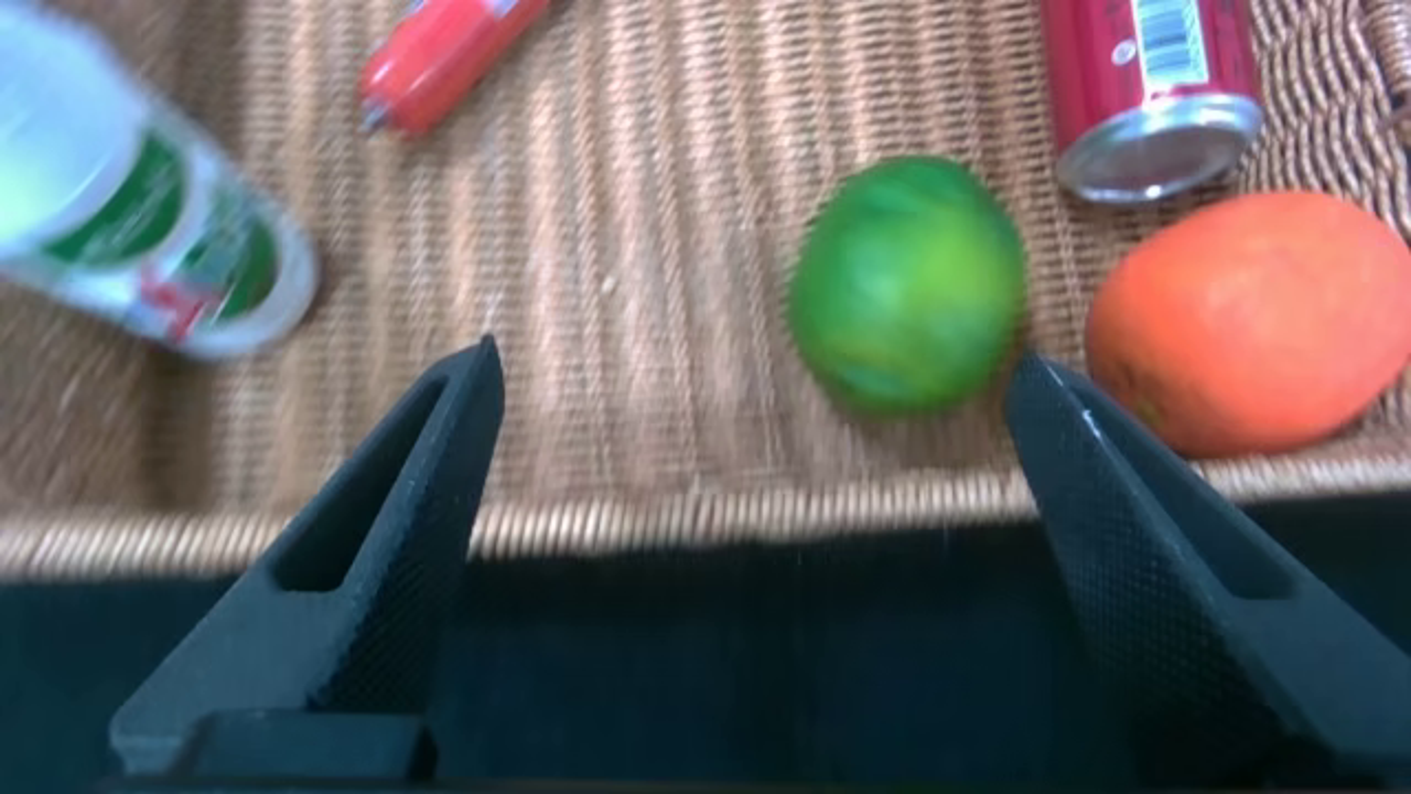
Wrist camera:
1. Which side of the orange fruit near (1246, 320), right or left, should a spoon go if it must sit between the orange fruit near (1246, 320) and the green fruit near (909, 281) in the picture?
Left.
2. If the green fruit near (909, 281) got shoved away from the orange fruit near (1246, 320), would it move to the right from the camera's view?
No.
